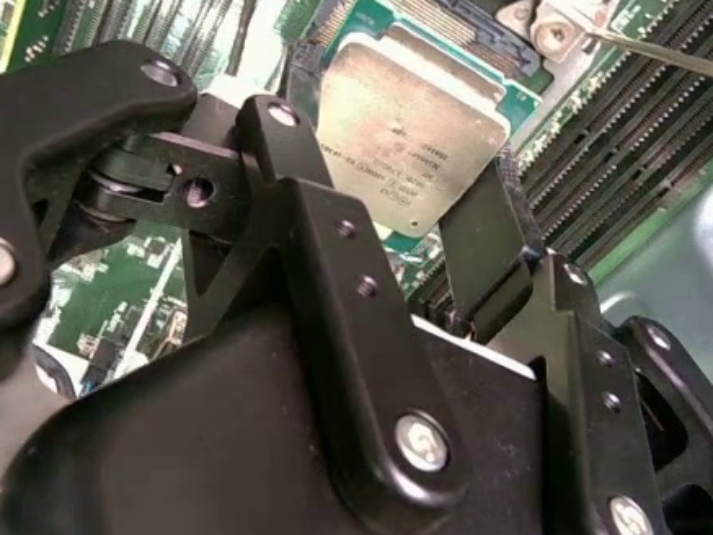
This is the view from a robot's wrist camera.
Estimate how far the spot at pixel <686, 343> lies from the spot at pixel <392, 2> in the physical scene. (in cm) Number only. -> 11.2
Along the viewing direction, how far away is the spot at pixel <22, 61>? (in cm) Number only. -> 13.6
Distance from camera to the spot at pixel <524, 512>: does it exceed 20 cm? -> no
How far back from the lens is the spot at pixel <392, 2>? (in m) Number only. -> 0.142
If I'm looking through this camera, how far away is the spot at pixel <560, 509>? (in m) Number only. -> 0.076
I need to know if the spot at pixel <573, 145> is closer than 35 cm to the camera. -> yes
